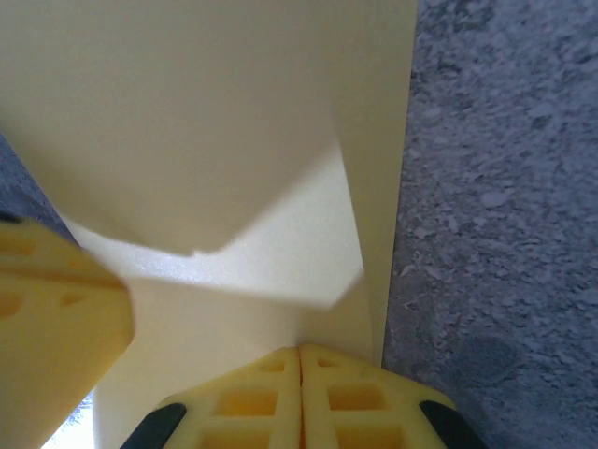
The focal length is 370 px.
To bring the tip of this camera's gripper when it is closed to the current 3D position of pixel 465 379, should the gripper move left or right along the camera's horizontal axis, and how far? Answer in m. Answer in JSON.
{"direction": "right", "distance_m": 0.033}

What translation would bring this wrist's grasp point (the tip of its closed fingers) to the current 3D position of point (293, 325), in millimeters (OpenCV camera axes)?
(-3, -11, -3)

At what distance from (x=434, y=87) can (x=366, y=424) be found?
0.056 m

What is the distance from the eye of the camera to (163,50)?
0.272 ft

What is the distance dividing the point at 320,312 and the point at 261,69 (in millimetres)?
55

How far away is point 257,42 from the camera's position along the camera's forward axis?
7.2cm

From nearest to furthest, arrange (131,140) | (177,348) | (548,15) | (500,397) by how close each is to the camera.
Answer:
(548,15), (500,397), (131,140), (177,348)

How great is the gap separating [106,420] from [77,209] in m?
0.100

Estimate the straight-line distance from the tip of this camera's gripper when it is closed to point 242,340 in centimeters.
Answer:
1.9

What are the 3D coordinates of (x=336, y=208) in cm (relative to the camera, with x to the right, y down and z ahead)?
(0.8, -0.3, 7.6)

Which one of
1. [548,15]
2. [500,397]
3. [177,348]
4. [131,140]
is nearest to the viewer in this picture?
[548,15]

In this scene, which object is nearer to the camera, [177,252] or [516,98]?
[516,98]

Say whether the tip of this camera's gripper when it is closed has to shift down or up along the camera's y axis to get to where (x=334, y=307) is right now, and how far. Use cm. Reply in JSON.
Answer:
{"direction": "up", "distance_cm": 1.7}

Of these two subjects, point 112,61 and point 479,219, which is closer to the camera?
point 479,219

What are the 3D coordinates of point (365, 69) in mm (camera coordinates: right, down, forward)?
(12, -28, 65)

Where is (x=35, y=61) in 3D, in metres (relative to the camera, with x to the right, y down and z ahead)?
(-0.076, -0.047, 0.104)

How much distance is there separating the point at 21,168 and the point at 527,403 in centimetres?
16.2

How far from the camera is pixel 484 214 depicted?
6.4cm

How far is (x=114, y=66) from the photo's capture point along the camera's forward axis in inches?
3.58

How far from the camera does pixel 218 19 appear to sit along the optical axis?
0.244 feet

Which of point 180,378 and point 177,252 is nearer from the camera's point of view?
point 177,252

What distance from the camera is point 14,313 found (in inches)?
2.90

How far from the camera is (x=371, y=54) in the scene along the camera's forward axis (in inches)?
2.51

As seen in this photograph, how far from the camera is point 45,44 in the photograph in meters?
0.100

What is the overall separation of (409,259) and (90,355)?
0.073m

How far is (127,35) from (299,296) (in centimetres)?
7.5

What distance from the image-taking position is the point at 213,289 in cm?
10.0
